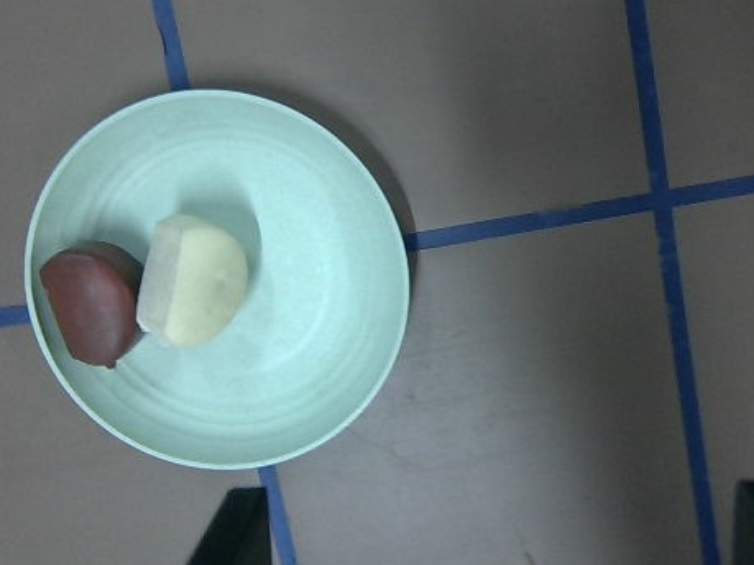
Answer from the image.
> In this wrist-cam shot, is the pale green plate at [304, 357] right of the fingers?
nope
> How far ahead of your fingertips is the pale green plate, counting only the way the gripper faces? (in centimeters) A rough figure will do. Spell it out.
twenty-six centimetres
